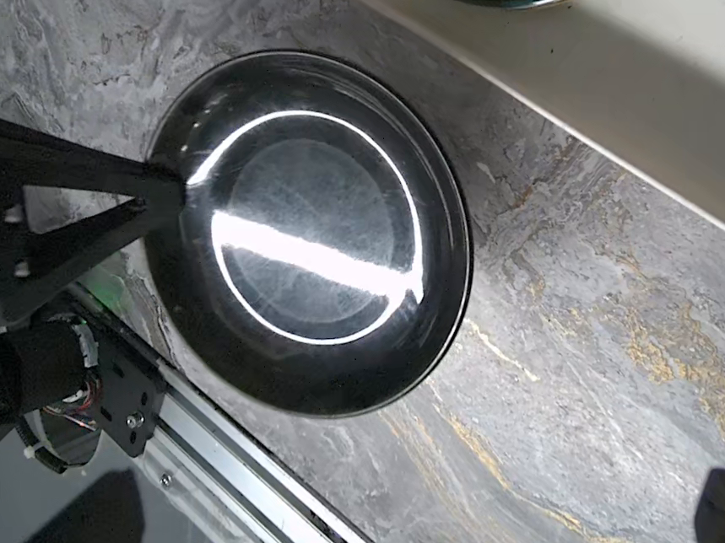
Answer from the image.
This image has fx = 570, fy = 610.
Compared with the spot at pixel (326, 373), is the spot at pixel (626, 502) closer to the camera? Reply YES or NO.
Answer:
NO
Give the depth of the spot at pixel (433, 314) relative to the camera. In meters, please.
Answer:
Looking through the camera, the spot at pixel (433, 314) is about 0.226 m away.
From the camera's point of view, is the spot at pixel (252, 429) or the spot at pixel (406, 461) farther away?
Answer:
Seen from the camera, of the spot at pixel (406, 461) and the spot at pixel (252, 429) the further one is the spot at pixel (252, 429).
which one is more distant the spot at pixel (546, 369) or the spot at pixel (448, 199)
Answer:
Between the spot at pixel (546, 369) and the spot at pixel (448, 199), the more distant from the lens is the spot at pixel (546, 369).
